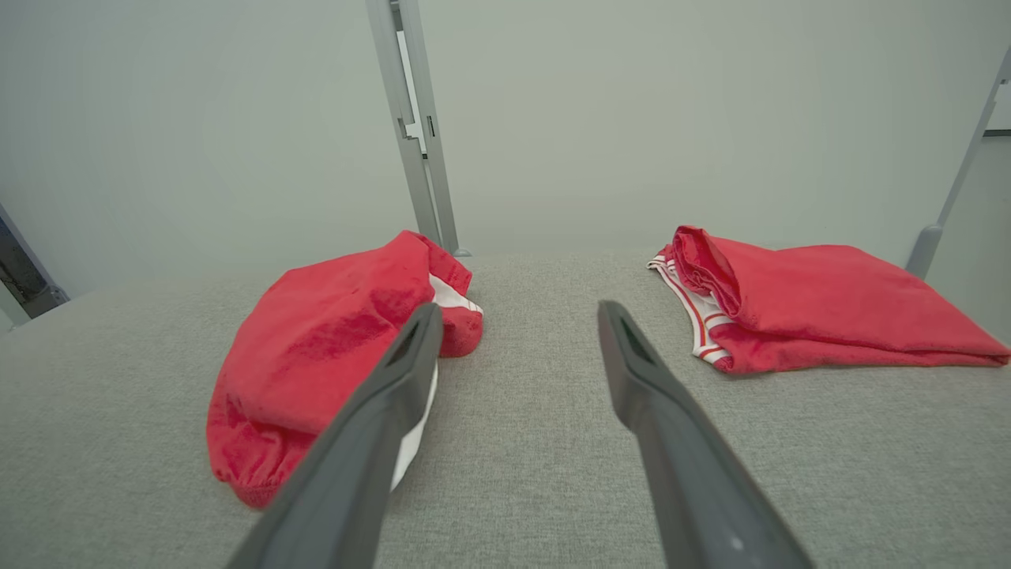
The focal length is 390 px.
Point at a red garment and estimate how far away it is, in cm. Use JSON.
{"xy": [321, 326], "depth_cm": 22.8}
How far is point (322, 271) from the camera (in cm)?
30.4
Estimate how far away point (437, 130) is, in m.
0.707
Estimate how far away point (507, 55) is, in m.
0.641
